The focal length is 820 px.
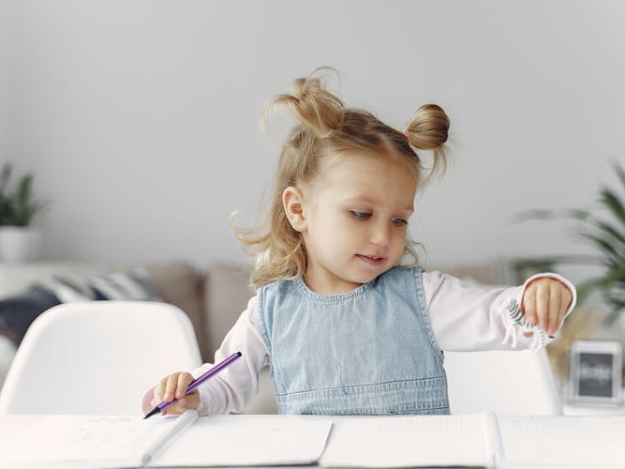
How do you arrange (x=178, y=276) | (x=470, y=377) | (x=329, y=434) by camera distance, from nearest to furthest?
(x=329, y=434)
(x=470, y=377)
(x=178, y=276)

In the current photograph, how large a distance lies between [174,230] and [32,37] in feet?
3.42

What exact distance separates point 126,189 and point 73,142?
0.31 m

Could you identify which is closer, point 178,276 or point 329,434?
point 329,434

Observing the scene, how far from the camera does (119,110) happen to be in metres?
3.59

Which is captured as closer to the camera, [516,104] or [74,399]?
[74,399]

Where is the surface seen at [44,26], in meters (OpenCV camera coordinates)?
(-1.16, -0.90, 3.58)

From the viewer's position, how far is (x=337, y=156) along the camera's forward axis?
3.48ft

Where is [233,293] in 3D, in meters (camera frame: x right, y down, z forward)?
(-0.30, 0.23, 3.17)

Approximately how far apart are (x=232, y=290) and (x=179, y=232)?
1.81 ft

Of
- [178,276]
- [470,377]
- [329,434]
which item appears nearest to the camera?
[329,434]

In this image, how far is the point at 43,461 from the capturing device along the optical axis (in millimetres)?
724

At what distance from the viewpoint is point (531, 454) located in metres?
0.70

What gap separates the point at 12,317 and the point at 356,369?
1870mm

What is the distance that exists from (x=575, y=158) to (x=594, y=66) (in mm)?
391

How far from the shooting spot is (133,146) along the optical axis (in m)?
3.59

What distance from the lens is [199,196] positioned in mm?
3582

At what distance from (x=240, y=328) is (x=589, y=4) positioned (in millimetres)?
2795

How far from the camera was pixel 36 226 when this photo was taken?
3.65 m

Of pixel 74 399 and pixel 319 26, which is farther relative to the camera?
pixel 319 26

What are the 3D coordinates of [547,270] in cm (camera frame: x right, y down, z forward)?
(89, 14, 309)

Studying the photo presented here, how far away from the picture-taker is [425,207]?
3481 millimetres

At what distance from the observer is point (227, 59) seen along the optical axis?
3.55 metres
